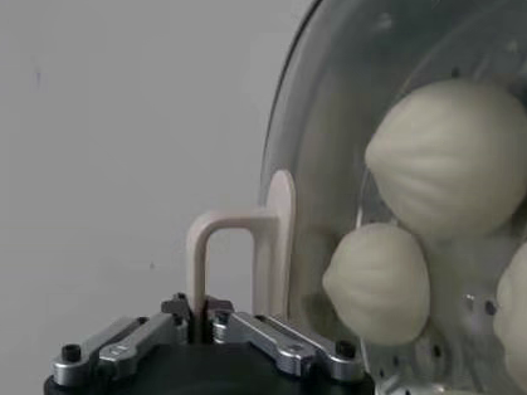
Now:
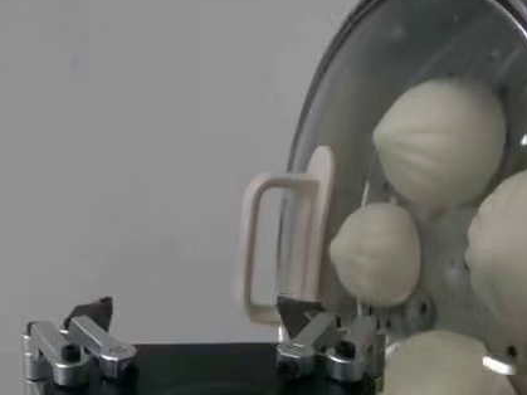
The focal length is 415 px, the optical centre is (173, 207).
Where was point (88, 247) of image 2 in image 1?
[65, 270]
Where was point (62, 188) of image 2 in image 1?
[31, 209]
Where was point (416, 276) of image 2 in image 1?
[425, 313]
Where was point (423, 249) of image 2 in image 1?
[431, 281]
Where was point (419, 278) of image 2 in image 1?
[428, 315]
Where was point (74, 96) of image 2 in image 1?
[37, 107]
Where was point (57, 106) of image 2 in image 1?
[18, 120]
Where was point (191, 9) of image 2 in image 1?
[158, 1]
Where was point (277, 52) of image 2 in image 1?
[256, 42]
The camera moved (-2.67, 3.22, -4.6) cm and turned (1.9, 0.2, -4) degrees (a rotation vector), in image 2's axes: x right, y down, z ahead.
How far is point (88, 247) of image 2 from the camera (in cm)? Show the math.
In image 1: (65, 270)
Lens distortion: small
With the camera's turn undone = (65, 270) rotated by (-1.9, -0.2, 4) degrees = (58, 276)
Disparity in x = 58 − 88 = -30 px
Pixels from centre = 58 − 173 = -115 px
Depth = (focal length × move right − pixels from centre × move ahead) ÷ disparity = (415 × (-2.67) − (-115) × (-4.6)) ÷ (-30) = (-1108.05 − 529) ÷ (-30) = -1637.05 ÷ (-30) = 54.6 cm
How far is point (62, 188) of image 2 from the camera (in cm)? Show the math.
In image 1: (31, 209)
Lens distortion: small
With the camera's turn undone = (31, 209) rotated by (-1.9, -0.2, 4) degrees = (29, 213)
Disparity in x = 29 − 62 = -33 px
Pixels from centre = 29 − 173 = -144 px
Depth = (focal length × move right − pixels from centre × move ahead) ÷ disparity = (415 × (-2.67) − (-144) × (-4.6)) ÷ (-33) = (-1108.05 − 662.4) ÷ (-33) = -1770.45 ÷ (-33) = 53.6 cm
